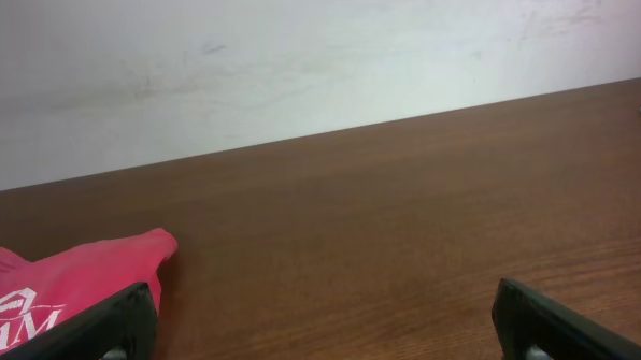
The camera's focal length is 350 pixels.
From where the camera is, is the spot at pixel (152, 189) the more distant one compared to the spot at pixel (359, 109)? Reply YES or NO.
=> NO
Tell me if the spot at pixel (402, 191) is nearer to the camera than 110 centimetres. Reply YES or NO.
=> YES
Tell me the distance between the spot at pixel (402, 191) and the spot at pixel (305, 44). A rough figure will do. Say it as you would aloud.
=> twenty-nine centimetres
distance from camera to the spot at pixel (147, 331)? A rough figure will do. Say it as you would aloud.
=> nine centimetres
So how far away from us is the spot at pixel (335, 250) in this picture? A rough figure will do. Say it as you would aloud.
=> thirty-six centimetres
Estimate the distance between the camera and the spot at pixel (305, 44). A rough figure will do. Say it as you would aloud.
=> fifty-six centimetres
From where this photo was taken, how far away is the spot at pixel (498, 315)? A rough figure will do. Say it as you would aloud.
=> nine centimetres
